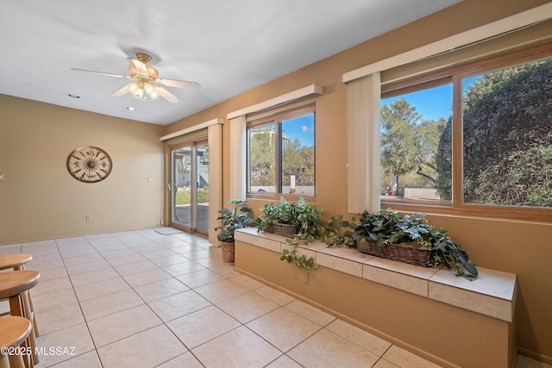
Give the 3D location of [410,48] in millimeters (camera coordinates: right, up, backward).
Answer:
(1235, 1247, -2186)

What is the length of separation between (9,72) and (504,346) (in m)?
6.01

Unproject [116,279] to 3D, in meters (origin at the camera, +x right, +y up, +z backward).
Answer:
(-1.99, -1.19, -2.96)

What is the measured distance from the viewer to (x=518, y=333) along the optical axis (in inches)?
68.7

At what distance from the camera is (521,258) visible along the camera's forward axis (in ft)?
5.57

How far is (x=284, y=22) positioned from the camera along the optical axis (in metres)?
2.22

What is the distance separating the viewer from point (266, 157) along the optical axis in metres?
3.84

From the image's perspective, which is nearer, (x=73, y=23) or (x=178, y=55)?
(x=73, y=23)

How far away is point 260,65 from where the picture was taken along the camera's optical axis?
3.02 metres

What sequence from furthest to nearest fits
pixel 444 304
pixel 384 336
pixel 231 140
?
1. pixel 231 140
2. pixel 384 336
3. pixel 444 304

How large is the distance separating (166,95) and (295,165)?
191 centimetres

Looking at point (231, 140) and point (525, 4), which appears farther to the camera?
point (231, 140)

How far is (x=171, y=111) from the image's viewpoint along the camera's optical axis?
505cm

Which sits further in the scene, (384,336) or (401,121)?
(401,121)

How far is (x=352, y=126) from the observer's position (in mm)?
2490

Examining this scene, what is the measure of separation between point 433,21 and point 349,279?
236 centimetres

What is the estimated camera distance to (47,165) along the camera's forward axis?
4738 millimetres

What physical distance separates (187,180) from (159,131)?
1.71 m

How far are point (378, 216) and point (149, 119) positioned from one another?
18.7ft

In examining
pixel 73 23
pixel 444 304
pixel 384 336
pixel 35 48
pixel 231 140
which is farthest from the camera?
pixel 231 140

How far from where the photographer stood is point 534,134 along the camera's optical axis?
5.77 feet

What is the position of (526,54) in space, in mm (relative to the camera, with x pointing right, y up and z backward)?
(1836, 948, -1739)

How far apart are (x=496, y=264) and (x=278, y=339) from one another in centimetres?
176
